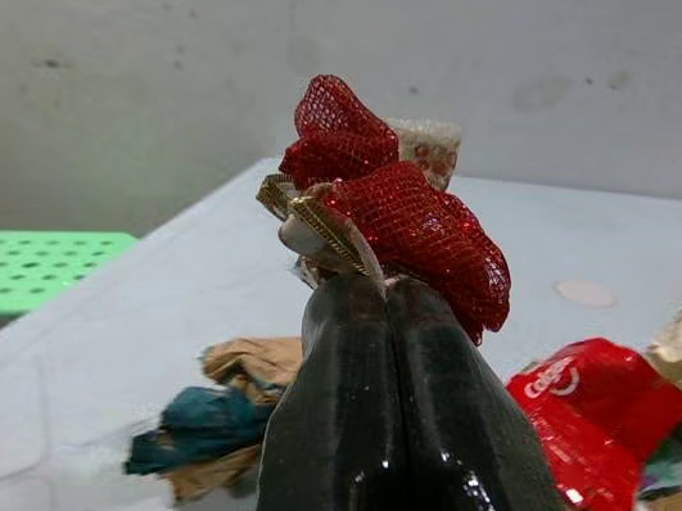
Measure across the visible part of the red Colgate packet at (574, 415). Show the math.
True size: about 7.2 cm
Endpoints: (509, 382), (651, 454)
Size in the image = sqrt((651 - 509)^2 + (454 - 382)^2) = 159 px
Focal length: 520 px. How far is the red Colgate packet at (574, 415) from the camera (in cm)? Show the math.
Depth = focal length * true size / size in the image = 520 * 7.2 / 159 = 23.5 cm
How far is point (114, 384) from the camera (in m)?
0.263
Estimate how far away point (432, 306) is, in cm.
8.9
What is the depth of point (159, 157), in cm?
85.4
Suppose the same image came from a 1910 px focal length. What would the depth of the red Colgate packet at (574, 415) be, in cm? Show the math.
Depth = focal length * true size / size in the image = 1910 * 7.2 / 159 = 86.5 cm
